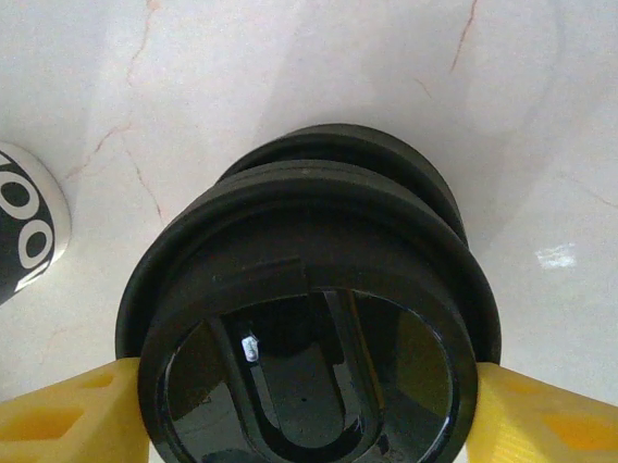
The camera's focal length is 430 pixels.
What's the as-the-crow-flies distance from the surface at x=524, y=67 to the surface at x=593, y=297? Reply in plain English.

Roughly 8.1 centimeters.

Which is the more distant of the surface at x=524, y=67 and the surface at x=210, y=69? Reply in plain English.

The surface at x=210, y=69 is farther.

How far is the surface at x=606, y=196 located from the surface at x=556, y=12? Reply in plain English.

Estimated: 5.7 centimeters.

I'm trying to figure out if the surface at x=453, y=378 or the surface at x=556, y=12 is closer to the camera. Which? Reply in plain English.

The nearer one is the surface at x=453, y=378.

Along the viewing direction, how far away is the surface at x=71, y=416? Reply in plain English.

Estimated at 7.0 centimeters.

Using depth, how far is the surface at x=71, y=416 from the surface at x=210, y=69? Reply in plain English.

Roughly 11.7 centimeters.

